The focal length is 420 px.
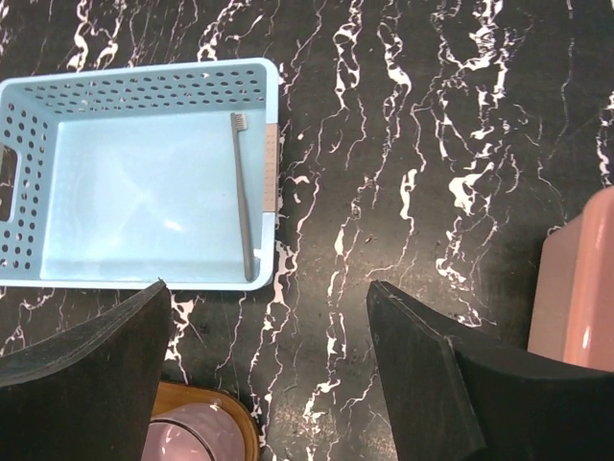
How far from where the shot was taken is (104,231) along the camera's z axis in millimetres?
446

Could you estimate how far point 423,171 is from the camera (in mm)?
429

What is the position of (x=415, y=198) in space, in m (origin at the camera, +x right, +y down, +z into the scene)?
(0.108, -0.032, 0.424)

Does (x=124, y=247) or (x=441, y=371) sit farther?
(x=124, y=247)

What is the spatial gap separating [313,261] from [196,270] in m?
0.123

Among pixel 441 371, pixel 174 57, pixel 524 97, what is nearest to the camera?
pixel 441 371

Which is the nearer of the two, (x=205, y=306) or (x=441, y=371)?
(x=441, y=371)

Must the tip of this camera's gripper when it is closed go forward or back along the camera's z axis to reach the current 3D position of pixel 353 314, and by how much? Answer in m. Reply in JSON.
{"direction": "forward", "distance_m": 0.260}

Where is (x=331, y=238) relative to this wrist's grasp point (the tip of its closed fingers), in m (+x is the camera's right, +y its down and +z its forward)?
(0.037, -0.012, 0.276)

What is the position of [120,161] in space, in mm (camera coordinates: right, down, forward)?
(-213, -78, 460)

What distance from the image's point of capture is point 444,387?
86 mm

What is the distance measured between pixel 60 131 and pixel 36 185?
0.250 ft

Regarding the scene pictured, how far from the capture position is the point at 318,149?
44.3cm

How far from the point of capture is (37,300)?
44.2 cm

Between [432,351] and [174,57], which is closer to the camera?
[432,351]

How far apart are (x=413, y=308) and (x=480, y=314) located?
0.320 metres

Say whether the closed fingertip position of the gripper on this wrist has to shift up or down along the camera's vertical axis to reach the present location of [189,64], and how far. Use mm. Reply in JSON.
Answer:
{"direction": "up", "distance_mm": 175}

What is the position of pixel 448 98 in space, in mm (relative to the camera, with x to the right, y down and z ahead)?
(145, -136, 441)

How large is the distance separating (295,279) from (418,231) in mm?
131

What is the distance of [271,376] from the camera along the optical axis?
40.5 cm

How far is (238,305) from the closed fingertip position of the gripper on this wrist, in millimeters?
283

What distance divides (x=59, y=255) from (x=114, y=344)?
0.425 meters

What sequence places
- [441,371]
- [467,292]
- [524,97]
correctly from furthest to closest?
[524,97] → [467,292] → [441,371]

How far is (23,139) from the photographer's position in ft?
1.394

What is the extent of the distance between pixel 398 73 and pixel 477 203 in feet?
0.524

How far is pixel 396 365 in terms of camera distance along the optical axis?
0.118 metres

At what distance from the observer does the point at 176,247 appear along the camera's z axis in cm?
43.5
